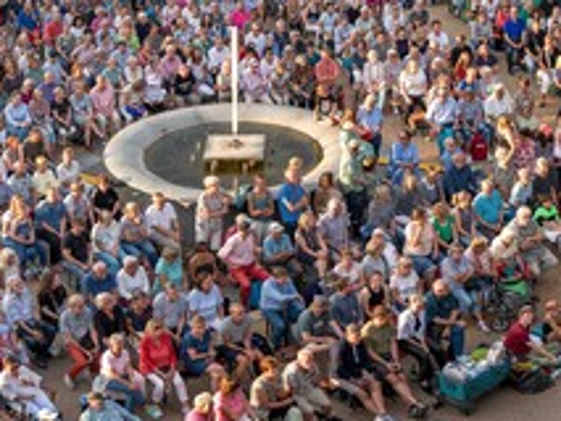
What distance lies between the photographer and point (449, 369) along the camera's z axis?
22.8 m

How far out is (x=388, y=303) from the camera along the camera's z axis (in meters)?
23.5

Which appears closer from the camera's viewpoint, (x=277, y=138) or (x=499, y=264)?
(x=499, y=264)

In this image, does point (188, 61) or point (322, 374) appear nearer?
point (322, 374)

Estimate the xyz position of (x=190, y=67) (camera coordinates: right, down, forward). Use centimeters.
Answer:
(-125, -200, 3167)

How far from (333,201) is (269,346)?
2.43 metres

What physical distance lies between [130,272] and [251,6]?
1110cm

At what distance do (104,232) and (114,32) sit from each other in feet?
27.8

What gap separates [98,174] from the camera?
28.7m

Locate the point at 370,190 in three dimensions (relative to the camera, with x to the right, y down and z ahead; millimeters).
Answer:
(1070, -236, 27111)

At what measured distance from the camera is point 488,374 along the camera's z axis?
22890 mm

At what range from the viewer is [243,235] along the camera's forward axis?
24424 millimetres

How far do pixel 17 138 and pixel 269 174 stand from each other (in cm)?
316

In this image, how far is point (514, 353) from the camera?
2331 centimetres

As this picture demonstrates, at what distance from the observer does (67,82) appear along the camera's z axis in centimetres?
3059

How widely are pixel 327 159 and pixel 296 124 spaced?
2.01 m

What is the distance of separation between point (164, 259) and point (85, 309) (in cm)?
111

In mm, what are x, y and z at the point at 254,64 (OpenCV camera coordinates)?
(-363, -2019, 31313)

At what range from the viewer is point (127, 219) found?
24738mm

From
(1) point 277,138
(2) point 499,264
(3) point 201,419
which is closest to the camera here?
(3) point 201,419

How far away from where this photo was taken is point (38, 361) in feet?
77.0

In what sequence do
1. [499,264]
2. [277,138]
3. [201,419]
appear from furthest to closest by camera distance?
[277,138] → [499,264] → [201,419]

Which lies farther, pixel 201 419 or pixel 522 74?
pixel 522 74
